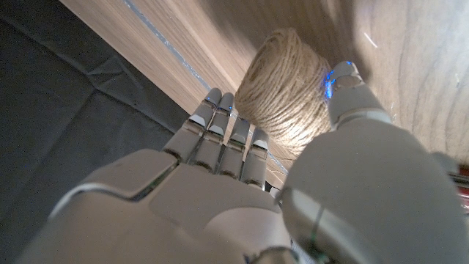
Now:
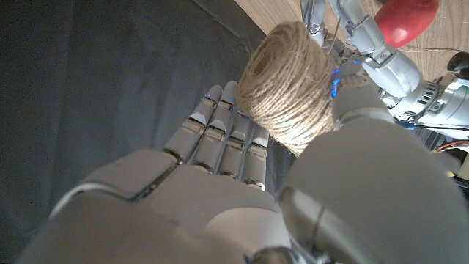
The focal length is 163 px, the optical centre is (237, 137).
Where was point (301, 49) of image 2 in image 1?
moved
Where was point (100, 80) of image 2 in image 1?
[58, 193]
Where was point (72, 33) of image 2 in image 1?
[47, 154]
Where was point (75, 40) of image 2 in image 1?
[48, 160]
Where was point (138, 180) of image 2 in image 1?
on the gripper
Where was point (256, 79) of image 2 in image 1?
moved
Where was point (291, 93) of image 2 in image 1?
moved
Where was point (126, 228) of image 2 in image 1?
on the gripper
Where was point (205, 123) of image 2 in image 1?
on the gripper
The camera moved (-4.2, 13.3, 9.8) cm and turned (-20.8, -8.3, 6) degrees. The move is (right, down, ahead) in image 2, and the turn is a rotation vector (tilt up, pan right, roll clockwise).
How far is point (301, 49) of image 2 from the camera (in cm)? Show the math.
Match in image 1: it moved, so can't triangulate
Depth ≈ 9.7 cm
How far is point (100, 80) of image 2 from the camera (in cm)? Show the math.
Match in image 1: (58, 193)
Lens distortion: small, but non-square pixels can throw off triangulation
Depth ≈ 38.9 cm
